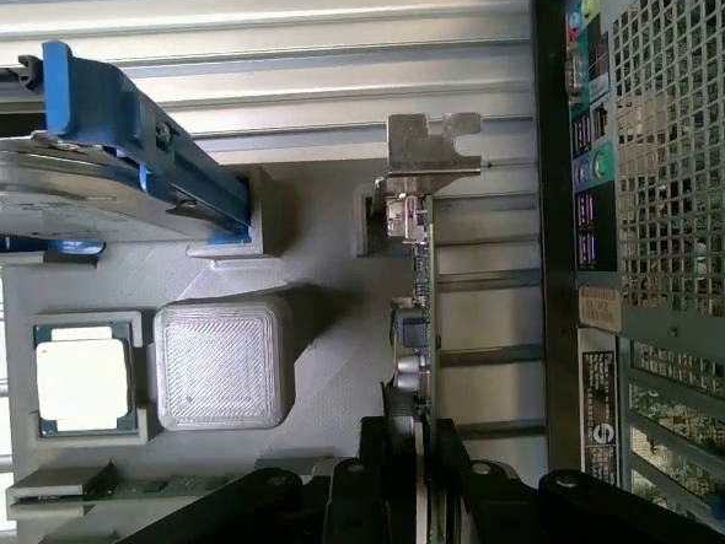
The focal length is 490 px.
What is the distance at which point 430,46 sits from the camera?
0.252 m

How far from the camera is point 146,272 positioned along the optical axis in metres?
0.248

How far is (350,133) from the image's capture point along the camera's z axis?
253mm

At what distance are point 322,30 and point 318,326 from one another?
0.505 ft

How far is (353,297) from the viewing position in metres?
0.248

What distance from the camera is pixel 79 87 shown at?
0.090 meters

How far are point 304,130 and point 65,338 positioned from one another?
156 millimetres

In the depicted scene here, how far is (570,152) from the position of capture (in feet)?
0.758

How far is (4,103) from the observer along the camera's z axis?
0.095 m

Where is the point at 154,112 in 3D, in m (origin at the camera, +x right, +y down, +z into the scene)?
(-0.048, -0.037, 0.114)

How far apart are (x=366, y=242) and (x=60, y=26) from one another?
0.660 feet

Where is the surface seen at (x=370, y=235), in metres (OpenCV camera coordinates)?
(0.004, -0.017, 0.223)

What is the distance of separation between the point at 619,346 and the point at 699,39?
5.53 inches

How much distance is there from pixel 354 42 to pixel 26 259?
0.624 ft

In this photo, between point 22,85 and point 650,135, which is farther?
point 650,135

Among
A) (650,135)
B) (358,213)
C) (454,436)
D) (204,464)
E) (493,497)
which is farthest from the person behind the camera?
(204,464)

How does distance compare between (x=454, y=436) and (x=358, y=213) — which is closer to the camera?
(x=454, y=436)

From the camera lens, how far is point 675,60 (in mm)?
154

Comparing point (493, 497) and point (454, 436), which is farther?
point (454, 436)

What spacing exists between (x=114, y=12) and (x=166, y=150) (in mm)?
187

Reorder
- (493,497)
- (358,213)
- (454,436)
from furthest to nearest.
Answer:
1. (358,213)
2. (454,436)
3. (493,497)

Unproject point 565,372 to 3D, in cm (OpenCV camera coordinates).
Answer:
(10.0, 5.0, 23.4)

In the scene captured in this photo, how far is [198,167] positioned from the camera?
0.153 meters
